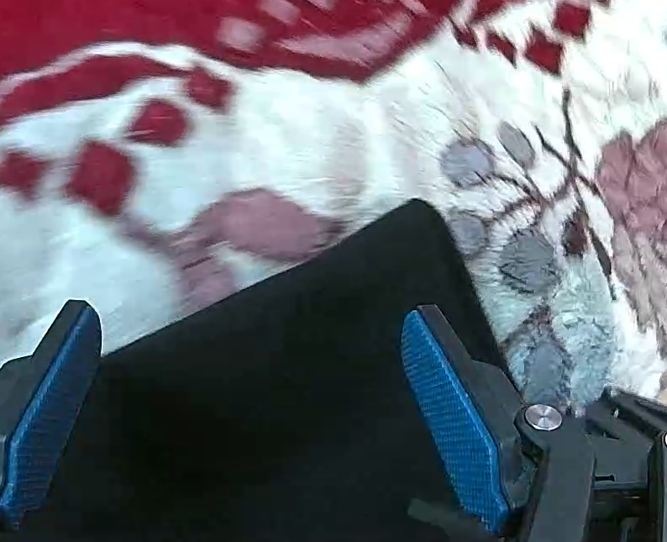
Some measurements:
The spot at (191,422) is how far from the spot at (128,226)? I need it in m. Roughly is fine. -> About 0.07 meters
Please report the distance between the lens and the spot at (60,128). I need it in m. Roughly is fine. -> About 0.16 meters
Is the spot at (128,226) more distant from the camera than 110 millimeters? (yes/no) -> Yes
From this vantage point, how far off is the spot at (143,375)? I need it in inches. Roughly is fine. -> About 5 inches
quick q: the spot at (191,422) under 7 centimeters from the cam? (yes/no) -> No
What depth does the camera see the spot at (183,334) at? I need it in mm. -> About 145 millimeters
